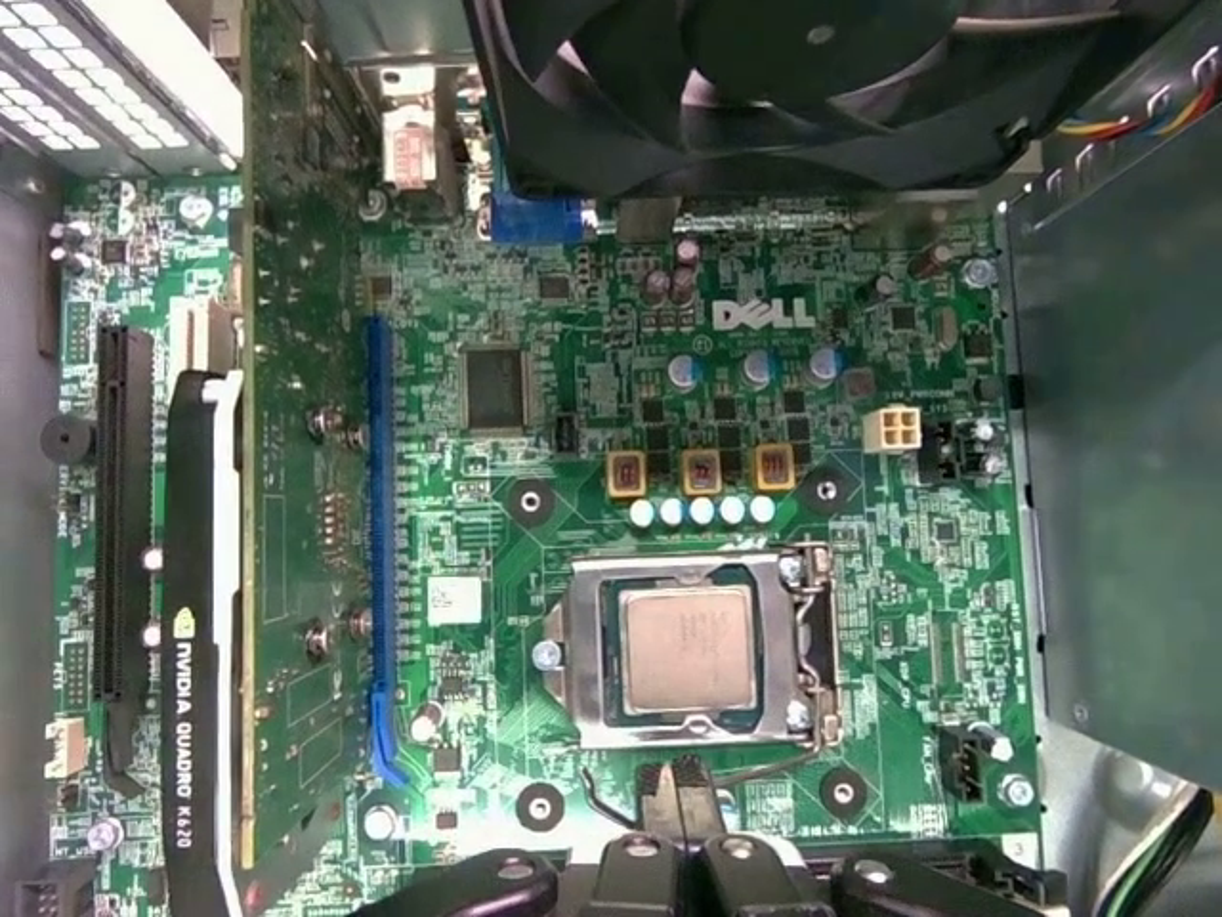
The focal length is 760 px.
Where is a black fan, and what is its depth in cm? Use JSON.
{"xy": [621, 96], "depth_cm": 12.9}
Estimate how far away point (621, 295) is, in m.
0.196
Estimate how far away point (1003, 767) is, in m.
0.188
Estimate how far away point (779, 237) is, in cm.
19.8
